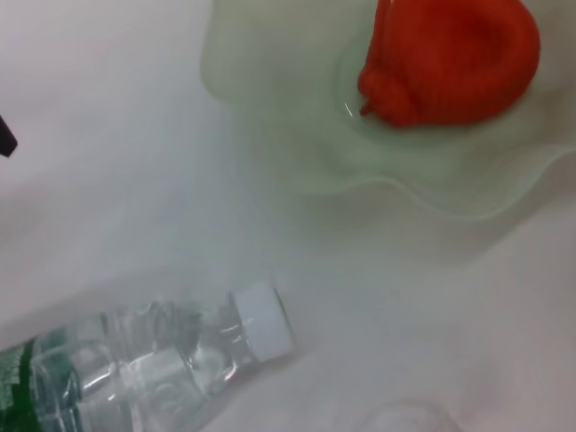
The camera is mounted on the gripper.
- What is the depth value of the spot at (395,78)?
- Maybe 282 mm.
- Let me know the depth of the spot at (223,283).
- The camera is 282 mm from the spot at (223,283).
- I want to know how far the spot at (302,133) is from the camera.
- 314 mm, roughly.
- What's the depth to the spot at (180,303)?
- 280 mm.
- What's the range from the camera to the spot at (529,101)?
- The depth is 297 mm.
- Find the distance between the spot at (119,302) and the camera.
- Roughly 285 mm from the viewpoint.
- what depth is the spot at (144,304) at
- The depth is 276 mm.
